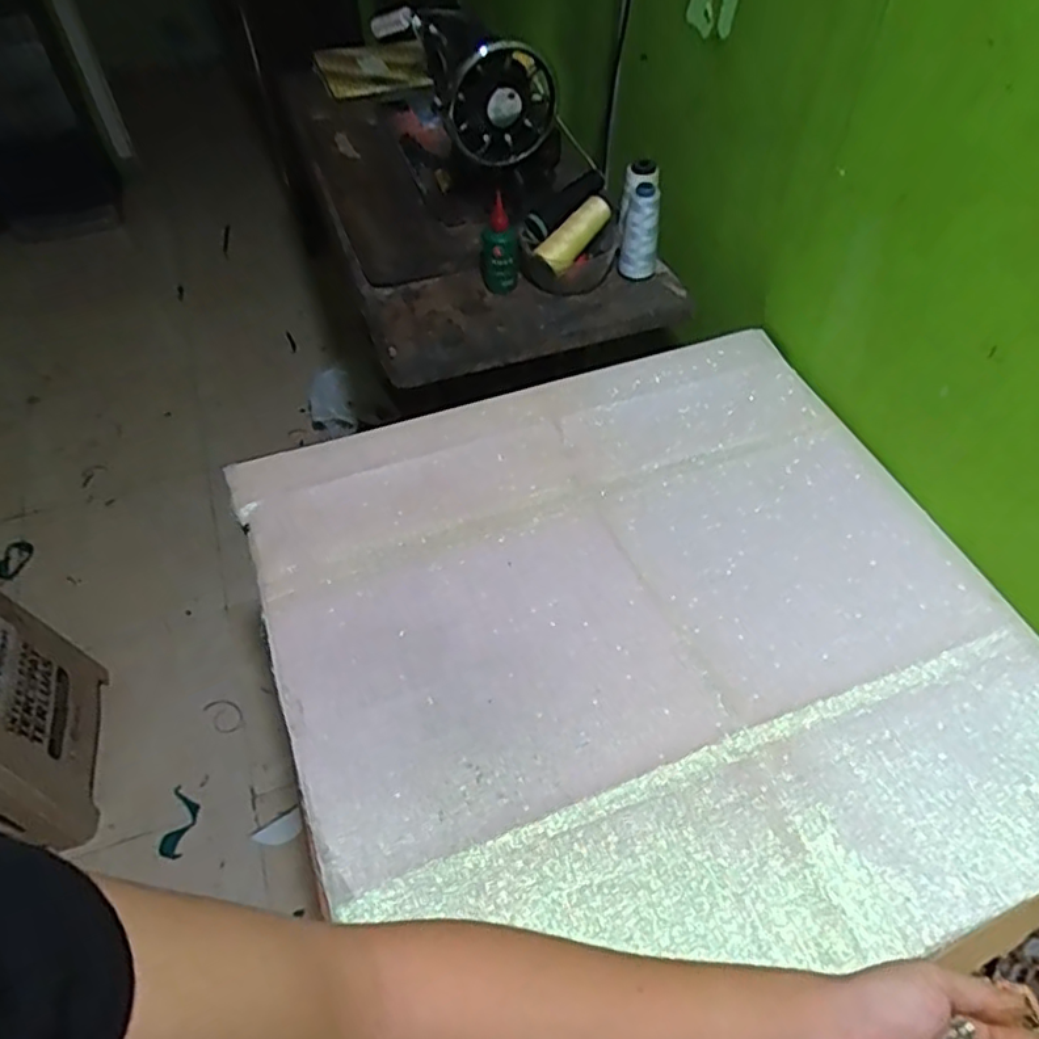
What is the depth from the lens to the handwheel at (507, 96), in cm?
90.9
